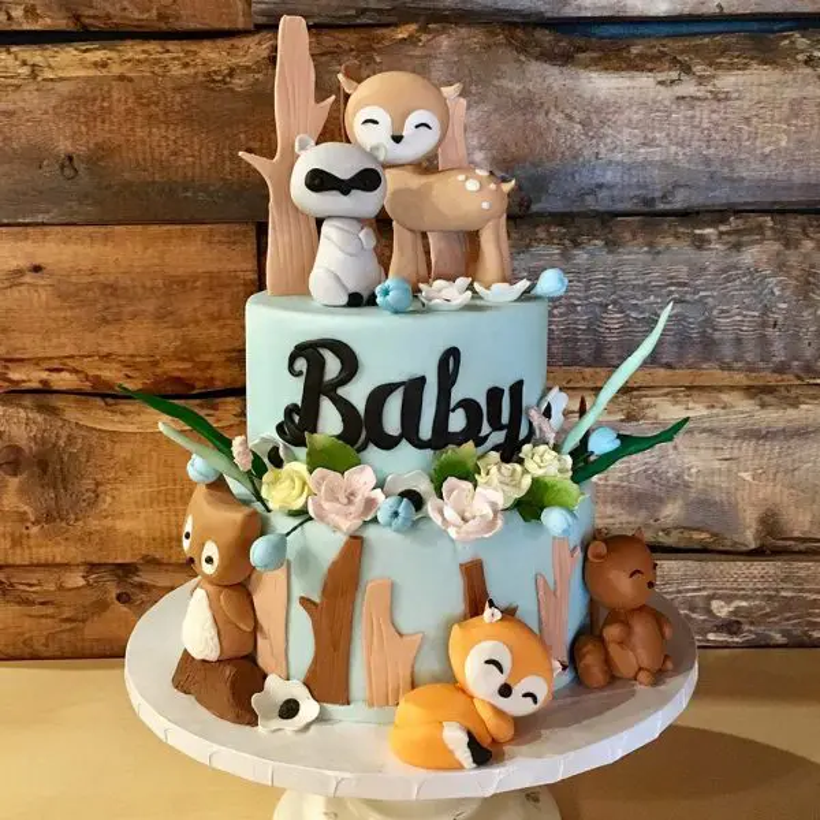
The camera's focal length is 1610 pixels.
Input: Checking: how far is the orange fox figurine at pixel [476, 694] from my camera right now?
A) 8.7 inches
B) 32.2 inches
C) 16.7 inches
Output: B)
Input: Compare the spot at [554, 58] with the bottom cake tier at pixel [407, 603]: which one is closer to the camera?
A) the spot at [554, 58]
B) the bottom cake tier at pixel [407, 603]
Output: B)
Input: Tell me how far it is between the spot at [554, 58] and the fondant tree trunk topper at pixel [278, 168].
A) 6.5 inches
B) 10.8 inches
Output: B)
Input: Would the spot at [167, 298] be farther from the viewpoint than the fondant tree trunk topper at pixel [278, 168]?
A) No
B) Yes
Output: B)
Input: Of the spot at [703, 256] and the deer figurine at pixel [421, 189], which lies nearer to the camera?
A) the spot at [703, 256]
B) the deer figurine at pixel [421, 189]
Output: B)
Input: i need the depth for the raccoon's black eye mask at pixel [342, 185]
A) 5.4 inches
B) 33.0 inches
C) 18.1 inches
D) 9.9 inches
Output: B)
